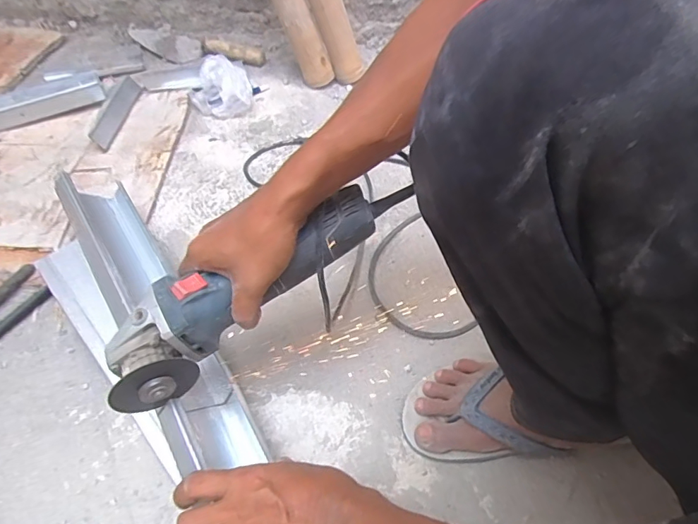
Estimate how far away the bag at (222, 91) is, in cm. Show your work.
Opposite edges: (222, 55), (222, 119)
Real size ≈ 11.8 cm
Apparent size = 119 - 55 = 64 px
Focal length ≈ 470 px
Depth = focal length × real size / apparent size = 470 × 11.8 / 64 = 86.7 cm
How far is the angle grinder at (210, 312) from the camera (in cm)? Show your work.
Opposite edges: (108, 402), (360, 186)
Real size ≈ 30.6 cm
Apparent size = √((360 - 108)² + (402 - 186)²) = 332 px
Depth = focal length × real size / apparent size = 470 × 30.6 / 332 = 43.3 cm
